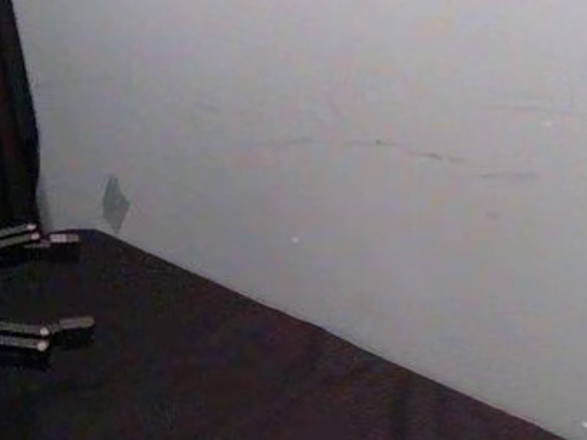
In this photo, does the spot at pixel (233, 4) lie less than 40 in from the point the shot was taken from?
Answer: Yes.
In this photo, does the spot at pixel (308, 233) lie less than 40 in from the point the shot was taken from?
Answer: Yes.
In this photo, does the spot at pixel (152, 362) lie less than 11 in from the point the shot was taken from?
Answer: No.
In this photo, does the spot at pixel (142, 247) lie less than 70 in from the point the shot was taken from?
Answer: Yes.
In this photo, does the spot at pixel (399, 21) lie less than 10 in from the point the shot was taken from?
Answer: No.
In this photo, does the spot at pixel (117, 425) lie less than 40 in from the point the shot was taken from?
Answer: Yes.
